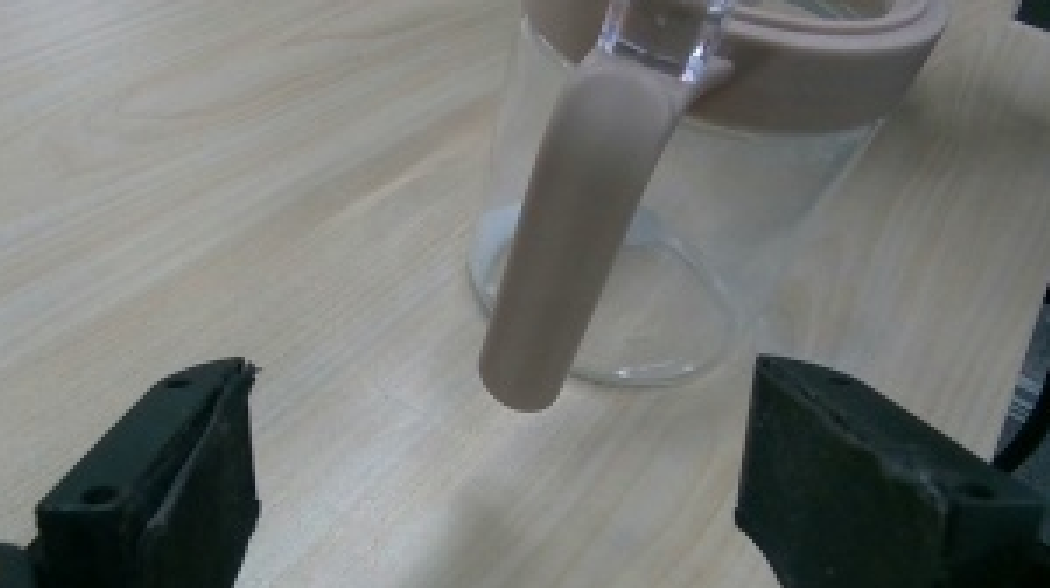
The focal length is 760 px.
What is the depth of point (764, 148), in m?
0.140
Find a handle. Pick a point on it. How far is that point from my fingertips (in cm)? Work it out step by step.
Where the fingertips would meet: at (505, 401), depth ≈ 11.4 cm
Handle: at (617, 110), depth ≈ 11.3 cm
Ahead = object depth − fingertip depth = 11.3 − 11.4 = -0.1 cm
Right of the fingertips ≈ 1.7 cm
Down from the fingertips ≈ -4.3 cm
Straight-line distance = √(ahead² + right² + down²) = √((-0.1)² + 1.7² + (-4.3)²) = 4.6 cm
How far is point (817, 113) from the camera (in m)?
0.131
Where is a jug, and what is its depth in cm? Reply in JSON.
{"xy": [596, 232], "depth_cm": 12.2}
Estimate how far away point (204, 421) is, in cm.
8.3
